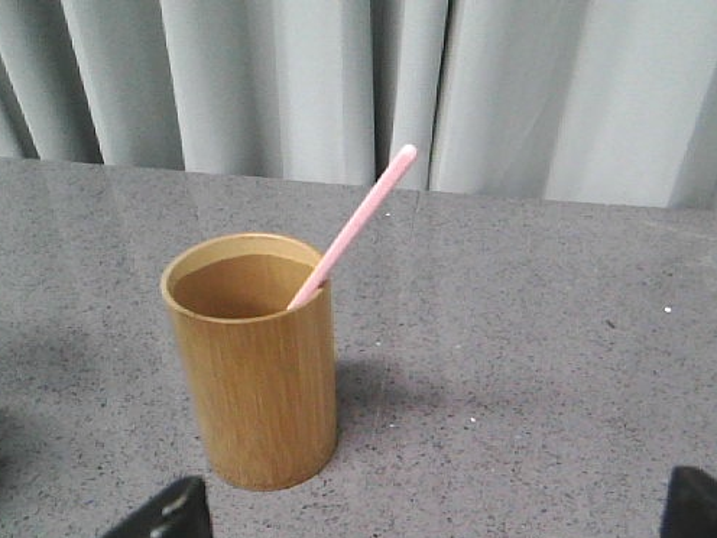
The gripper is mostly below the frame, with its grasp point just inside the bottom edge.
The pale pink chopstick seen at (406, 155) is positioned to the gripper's left.
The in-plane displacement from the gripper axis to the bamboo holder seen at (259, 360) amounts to 0.09 m to the left and 0.07 m down.
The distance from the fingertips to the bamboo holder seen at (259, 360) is 0.25 m.
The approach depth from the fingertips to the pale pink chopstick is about 0.21 m.
